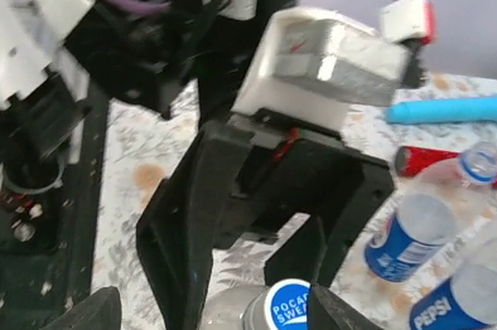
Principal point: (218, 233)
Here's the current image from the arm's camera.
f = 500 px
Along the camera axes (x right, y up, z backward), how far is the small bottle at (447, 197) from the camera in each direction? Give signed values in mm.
186, 30, -402
